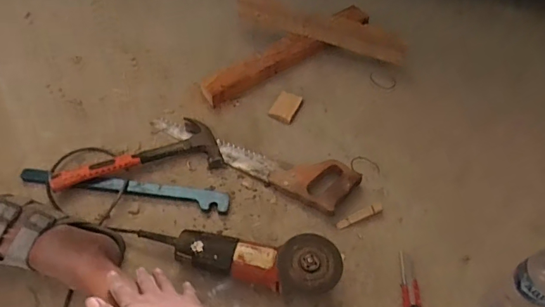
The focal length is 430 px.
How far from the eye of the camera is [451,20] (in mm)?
1150

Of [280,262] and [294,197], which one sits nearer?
[280,262]

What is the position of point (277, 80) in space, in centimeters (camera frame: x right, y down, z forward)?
(1.2, -16.6, 98.8)

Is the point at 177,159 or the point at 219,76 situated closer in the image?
the point at 177,159

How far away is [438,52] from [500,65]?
6.28 inches

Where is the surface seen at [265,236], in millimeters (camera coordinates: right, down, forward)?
(-12, 150, 783)

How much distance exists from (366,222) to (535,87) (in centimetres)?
62.1

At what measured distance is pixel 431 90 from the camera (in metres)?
1.015

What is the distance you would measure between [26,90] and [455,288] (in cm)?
95.5

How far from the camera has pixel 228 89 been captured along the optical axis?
933 mm

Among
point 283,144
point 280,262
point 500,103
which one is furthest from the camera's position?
point 500,103

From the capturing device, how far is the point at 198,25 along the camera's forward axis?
1.137m

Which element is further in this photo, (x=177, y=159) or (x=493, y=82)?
(x=493, y=82)

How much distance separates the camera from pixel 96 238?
2.254ft

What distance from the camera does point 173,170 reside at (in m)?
0.846

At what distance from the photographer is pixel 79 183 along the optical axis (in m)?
0.811

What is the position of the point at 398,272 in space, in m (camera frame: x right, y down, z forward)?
(0.219, 0.207, 0.749)

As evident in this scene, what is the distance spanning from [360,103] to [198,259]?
1.647 feet

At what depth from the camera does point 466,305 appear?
72.9 cm

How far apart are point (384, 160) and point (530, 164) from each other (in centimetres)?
29.3

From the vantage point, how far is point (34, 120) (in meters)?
0.901

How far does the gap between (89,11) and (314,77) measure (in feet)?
2.091

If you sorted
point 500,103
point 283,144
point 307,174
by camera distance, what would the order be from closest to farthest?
point 307,174 → point 283,144 → point 500,103
